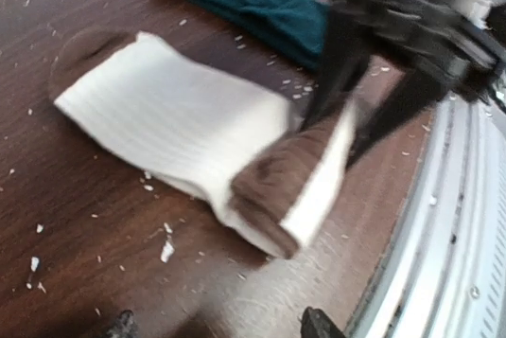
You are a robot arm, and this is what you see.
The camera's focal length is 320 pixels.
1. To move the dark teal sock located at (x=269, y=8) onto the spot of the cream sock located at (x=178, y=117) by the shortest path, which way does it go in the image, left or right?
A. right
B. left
B
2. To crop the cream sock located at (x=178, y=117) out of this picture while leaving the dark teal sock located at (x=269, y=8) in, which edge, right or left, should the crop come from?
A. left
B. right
A
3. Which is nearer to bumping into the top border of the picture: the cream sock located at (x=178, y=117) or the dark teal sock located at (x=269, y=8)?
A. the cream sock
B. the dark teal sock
B
